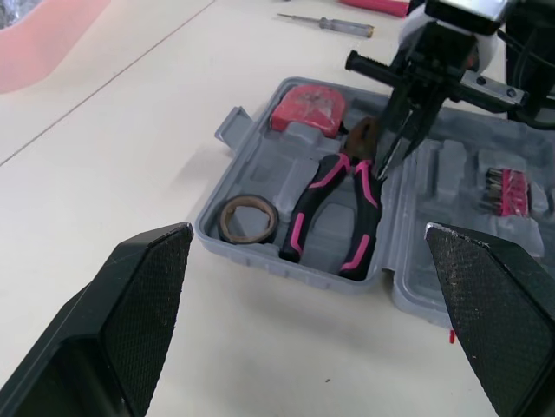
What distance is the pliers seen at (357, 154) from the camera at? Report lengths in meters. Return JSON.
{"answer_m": 0.269}
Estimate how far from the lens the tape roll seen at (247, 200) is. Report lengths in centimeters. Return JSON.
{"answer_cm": 24.5}
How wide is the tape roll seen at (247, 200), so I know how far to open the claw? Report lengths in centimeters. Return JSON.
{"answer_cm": 4.1}
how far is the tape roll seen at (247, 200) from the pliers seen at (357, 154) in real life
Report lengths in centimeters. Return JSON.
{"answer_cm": 9.5}
